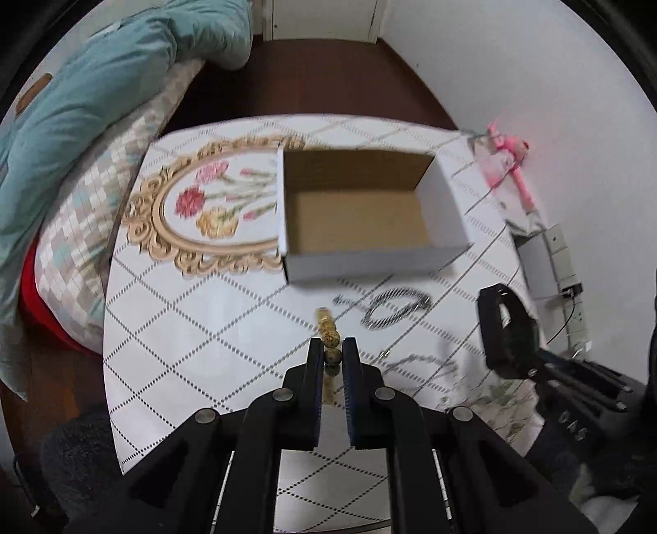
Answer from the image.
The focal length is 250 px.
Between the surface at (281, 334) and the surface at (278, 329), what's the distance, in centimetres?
They're about 0.6 centimetres apart.

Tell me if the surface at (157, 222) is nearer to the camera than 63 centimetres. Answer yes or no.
Yes

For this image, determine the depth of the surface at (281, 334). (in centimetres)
The camera is 23.6 centimetres from the surface at (281, 334).

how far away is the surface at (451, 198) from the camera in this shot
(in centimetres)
Somewhere near 23.1 centimetres.

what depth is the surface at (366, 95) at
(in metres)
1.044 metres from the camera.

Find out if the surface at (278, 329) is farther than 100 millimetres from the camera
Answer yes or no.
Yes

